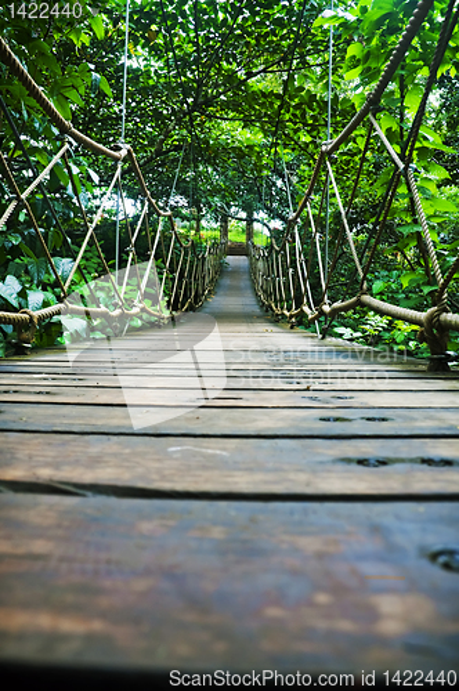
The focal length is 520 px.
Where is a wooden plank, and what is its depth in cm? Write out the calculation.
Location: (230, 361)
Endpoints: (2, 361), (458, 373)
Size in pixels = √((458 - 2)² + (373 - 361)²) = 456 px
True size ≈ 110.0 cm
Depth = focal length · true size / size in pixels = 520 · 110.0 / 456 = 125.4 cm
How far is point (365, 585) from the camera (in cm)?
41.0
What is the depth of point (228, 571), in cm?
42.1
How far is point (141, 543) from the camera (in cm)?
44.5
